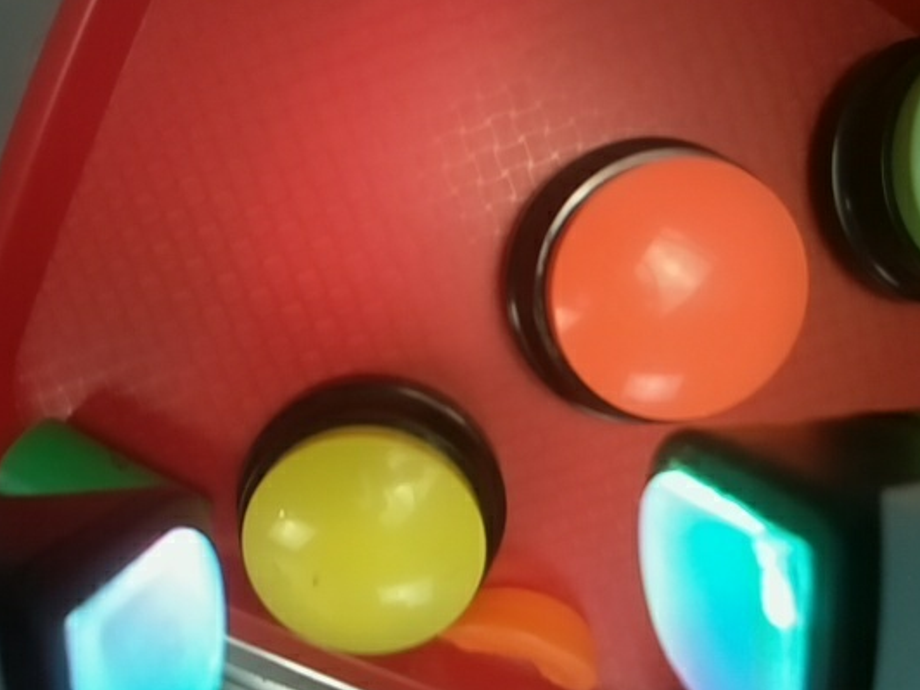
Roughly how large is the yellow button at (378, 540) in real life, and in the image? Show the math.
Actual size ≈ 6.6 cm
Endpoints: (242, 540), (485, 540)
Apparent size = 485 - 242 = 243 px
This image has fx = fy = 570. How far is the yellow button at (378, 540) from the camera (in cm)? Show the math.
Depth = focal length * actual size / apparent size = 570 * 6.6 / 243 = 15.5 cm
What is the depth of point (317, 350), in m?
0.181
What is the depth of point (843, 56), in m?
0.172
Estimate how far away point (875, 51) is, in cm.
17.2
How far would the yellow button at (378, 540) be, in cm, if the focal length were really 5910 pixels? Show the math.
Depth = focal length * actual size / apparent size = 5910 * 6.6 / 243 = 160.5 cm
